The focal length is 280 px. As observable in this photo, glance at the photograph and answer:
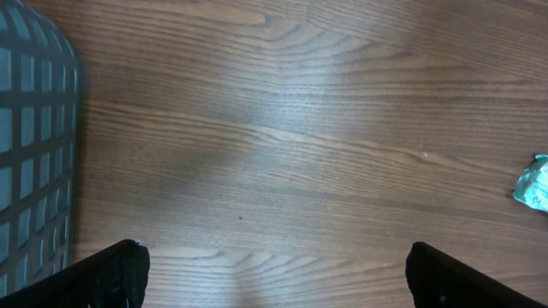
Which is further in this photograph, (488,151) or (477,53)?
(488,151)

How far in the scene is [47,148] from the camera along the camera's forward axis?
0.22 meters

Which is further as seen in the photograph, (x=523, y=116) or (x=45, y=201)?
(x=523, y=116)

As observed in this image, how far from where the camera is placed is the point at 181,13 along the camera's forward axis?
0.29m

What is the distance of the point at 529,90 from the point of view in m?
0.38

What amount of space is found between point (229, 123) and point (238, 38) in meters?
0.10

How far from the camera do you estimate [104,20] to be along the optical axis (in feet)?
0.93

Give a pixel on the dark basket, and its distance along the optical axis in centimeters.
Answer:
(35, 128), 19.8 centimeters

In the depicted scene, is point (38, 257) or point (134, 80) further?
point (134, 80)

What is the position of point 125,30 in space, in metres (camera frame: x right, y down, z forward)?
(-0.156, -0.130, 0.288)

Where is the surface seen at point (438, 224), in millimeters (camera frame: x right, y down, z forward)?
(234, 100, 395)

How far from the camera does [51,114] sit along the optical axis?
22.0 cm

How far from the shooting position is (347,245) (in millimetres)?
377

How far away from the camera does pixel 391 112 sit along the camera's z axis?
352 millimetres

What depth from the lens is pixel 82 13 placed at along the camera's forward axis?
0.917 ft

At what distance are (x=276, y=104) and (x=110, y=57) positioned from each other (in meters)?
0.18

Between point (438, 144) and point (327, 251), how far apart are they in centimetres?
20.8

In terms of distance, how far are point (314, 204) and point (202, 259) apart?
158 mm
